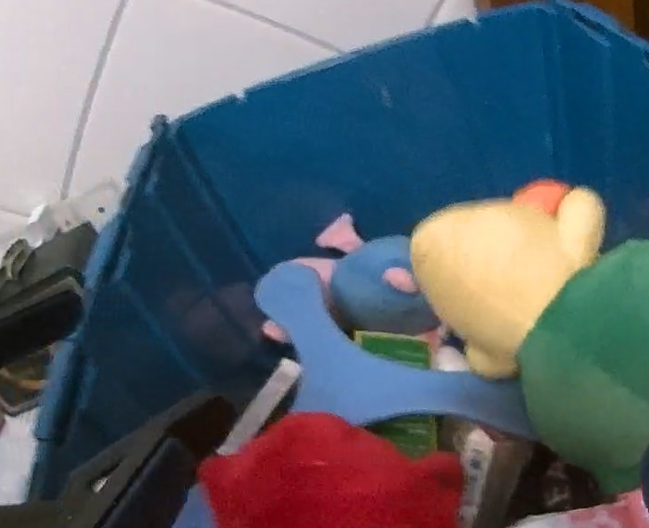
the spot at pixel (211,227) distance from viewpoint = 19.8 inches
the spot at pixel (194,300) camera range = 16.5 inches
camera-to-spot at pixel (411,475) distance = 7.4 inches
